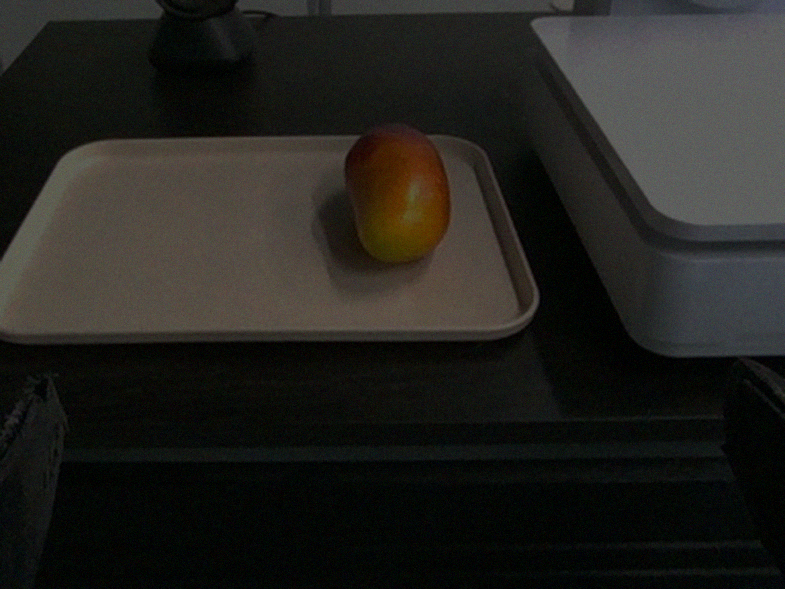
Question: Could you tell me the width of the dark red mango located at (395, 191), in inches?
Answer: 2.3 in.

